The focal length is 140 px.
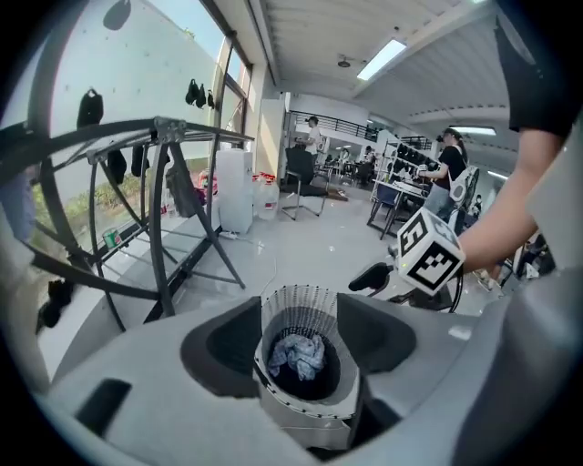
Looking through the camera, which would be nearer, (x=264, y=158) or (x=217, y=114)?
(x=217, y=114)

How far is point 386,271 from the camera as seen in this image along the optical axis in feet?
0.735

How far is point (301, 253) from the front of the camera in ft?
4.295

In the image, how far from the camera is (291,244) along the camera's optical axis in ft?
4.648

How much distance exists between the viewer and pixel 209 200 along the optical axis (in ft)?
1.401

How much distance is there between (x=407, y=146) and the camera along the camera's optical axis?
2656mm

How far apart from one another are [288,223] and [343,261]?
87.5 cm

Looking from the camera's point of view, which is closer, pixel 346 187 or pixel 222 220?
pixel 222 220

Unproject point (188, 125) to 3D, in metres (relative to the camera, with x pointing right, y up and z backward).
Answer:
(-0.241, 0.235, -0.216)

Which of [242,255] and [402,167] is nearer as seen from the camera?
[242,255]

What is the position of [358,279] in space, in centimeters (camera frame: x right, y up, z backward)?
(12.8, -10.2, -25.6)

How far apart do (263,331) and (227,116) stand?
2471mm

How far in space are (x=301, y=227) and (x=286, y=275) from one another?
0.828 meters

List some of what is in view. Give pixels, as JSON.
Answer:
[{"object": "white ceiling", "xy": [310, 37]}, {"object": "chair", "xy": [300, 171]}]

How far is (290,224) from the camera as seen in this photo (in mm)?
1795

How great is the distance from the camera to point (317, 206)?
101.69 inches

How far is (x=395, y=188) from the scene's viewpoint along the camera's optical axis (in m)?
1.388

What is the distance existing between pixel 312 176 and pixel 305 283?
1622 mm
